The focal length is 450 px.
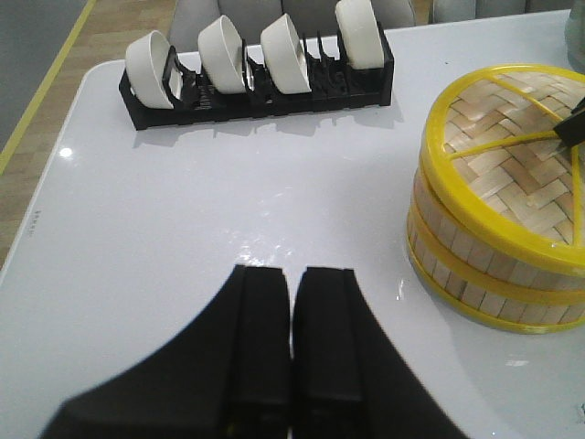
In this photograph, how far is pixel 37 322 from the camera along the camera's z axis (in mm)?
495

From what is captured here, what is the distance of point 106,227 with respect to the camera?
0.579m

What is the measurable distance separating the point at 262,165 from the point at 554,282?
1.261ft

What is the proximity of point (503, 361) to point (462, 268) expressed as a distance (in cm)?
9.7

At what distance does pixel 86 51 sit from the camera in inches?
99.34

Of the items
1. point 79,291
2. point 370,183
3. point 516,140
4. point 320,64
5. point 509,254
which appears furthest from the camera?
point 320,64

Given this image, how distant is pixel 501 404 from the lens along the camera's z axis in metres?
0.400

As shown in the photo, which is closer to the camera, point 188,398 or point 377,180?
point 188,398

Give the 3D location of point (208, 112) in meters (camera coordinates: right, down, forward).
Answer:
(-0.131, -0.135, 0.695)

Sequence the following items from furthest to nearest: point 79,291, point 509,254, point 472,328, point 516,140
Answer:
point 79,291 → point 472,328 → point 516,140 → point 509,254

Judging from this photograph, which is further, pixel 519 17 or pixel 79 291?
pixel 519 17

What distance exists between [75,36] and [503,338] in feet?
9.472

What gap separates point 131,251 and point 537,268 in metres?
0.437

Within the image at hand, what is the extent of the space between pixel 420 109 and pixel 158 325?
1.573 ft

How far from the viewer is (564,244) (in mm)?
337

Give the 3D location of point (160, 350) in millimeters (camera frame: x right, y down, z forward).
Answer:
(-22, 26, 76)

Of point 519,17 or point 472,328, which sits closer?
point 472,328

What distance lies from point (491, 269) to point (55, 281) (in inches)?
18.60

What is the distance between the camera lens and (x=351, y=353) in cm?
8.3

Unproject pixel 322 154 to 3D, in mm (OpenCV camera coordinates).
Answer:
(41, -64, 639)

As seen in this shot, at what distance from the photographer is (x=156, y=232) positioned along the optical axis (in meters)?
0.566

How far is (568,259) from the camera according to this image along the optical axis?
33.6 centimetres

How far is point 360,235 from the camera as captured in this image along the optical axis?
0.537 metres
